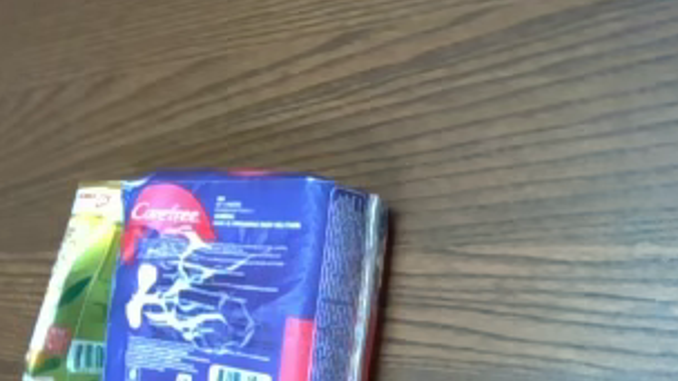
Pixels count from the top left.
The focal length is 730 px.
Does pixel [672, 237] lie beyond 10cm of the camera? Return a boolean.
True
Any idea how far pixel [181, 74] is from pixel [645, 3]?
About 27.1cm.
So how far away from us is pixel [449, 264] in this picture?
About 33.9cm.
Figure out whether pixel [181, 74] or pixel [509, 183] is nearer the camera.
Pixel [509, 183].
I'm trying to tell which is farther from the camera, pixel [645, 252] or pixel [39, 174].
Pixel [39, 174].
Tell me the distance between pixel [449, 264] and pixel [509, 183].
About 4.7cm.
